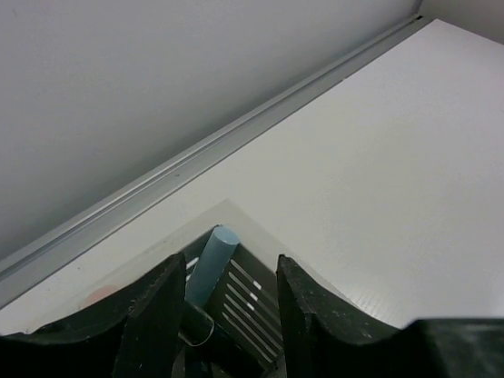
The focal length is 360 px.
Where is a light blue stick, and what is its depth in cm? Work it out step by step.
Location: (222, 244)
Endpoints: (198, 260), (222, 272)
Size in the image = √((222 - 198)² + (272 - 260)²) = 27 px
True size ≈ 1.3 cm
Depth = focal length · true size / size in the image = 360 · 1.3 / 27 = 17.3 cm
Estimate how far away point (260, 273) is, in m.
0.168
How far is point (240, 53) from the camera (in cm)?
42.2
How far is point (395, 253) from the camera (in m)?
0.342
